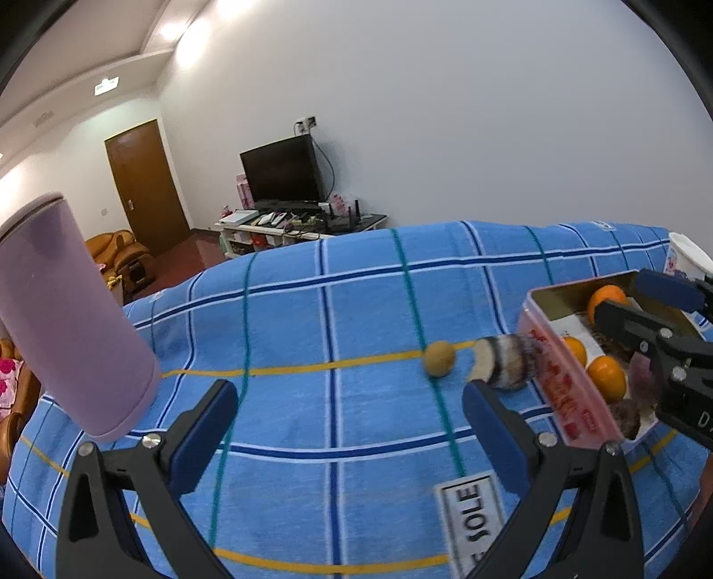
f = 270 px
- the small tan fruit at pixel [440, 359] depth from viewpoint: 191 millimetres
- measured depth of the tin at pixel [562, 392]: 138 millimetres
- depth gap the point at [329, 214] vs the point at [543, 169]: 649 millimetres
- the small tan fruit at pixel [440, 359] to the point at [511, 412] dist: 113 millimetres
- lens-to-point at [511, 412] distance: 78 millimetres
